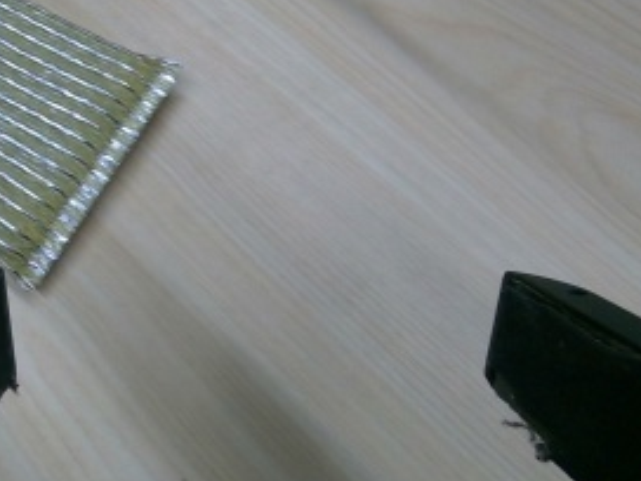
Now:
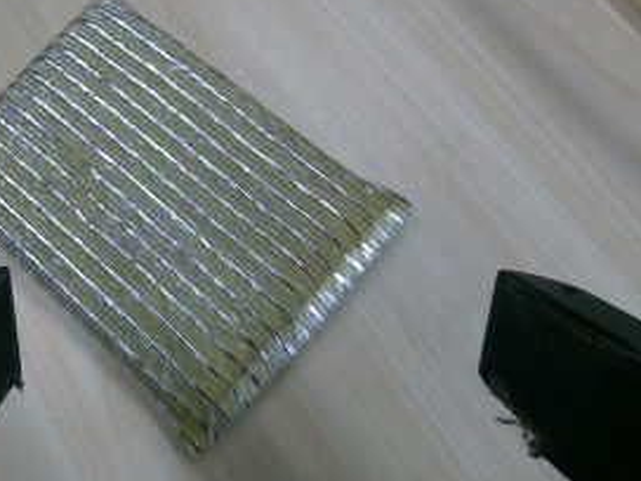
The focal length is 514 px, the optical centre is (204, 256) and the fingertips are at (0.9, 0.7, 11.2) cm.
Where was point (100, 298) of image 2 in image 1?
out of view
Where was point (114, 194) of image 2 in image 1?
out of view
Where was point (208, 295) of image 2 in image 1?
[18, 160]
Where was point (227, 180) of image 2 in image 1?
[24, 72]
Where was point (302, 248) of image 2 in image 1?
[93, 112]
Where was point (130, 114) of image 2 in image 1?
out of view
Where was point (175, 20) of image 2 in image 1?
out of view
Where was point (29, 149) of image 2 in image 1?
out of view
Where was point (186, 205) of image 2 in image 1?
out of view
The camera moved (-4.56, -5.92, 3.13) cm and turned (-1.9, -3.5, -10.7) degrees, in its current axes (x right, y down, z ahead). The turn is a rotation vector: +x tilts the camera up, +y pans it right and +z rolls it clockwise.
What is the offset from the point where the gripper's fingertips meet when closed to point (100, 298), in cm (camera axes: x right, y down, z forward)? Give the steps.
In image 1: out of view, so can't triangulate
Depth ≈ 14.6 cm
Right of the camera = (x − centre x) × depth ÷ focal length = (100 − 204) × 14.6 ÷ 514 = -3.0 cm
Down from the camera = (y − centre y) × depth ÷ focal length = (298 − 256) × 14.6 ÷ 514 = 1.2 cm
From the fingertips = (right, down, depth) − fingertips = (-3.0, 1.2, 14.6) − (0.9, 0.7, 11.2) = (-3.9, 0.5, 3.4) cm
Is that point where the fingertips would close? no
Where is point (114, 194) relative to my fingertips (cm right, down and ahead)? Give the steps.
In image 1: out of view, so can't triangulate
Depth ≈ 15.5 cm
Right of the camera = (x − centre x) × depth ÷ focal length = (114 − 204) × 15.5 ÷ 514 = -2.7 cm
Down from the camera = (y − centre y) × depth ÷ focal length = (194 − 256) × 15.5 ÷ 514 = -1.9 cm
From the fingertips = (right, down, depth) − fingertips = (-2.7, -1.9, 15.5) − (0.9, 0.7, 11.2) = (-3.6, -2.6, 4.3) cm
Is that point where the fingertips would close? no
